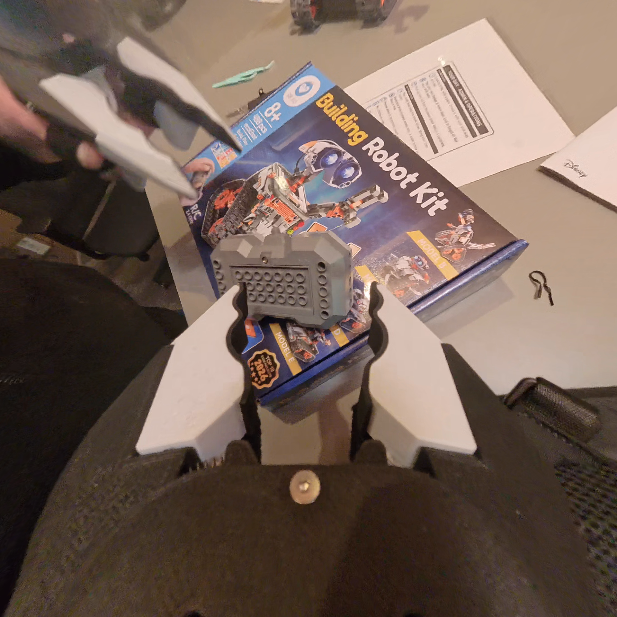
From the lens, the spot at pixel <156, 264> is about 181 cm away.
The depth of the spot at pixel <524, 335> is 20 cm.
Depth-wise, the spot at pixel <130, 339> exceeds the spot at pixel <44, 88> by 12 cm.
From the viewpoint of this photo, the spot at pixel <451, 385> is 7 cm away.
